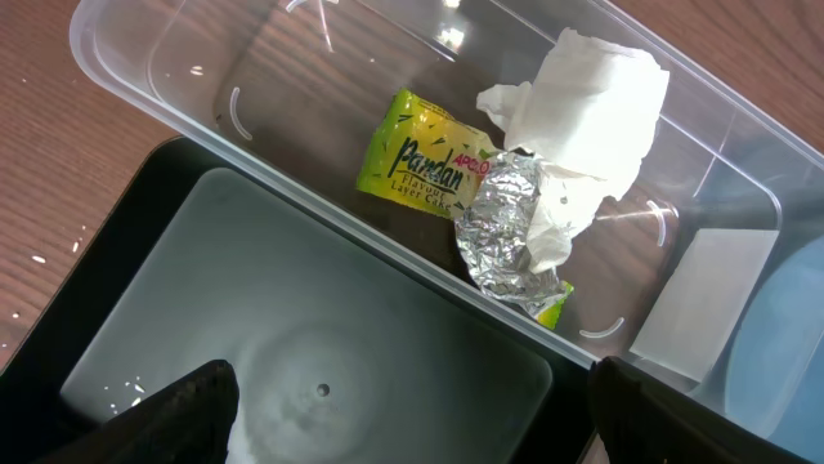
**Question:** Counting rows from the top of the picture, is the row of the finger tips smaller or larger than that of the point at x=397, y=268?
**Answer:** larger

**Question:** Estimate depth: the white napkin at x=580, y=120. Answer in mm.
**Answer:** 201 mm

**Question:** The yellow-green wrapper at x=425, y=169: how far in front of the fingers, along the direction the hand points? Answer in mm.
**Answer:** 146 mm

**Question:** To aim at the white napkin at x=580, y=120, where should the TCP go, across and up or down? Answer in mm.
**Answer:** right 80 mm, up 32 mm

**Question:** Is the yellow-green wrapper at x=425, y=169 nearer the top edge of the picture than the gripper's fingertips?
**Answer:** yes

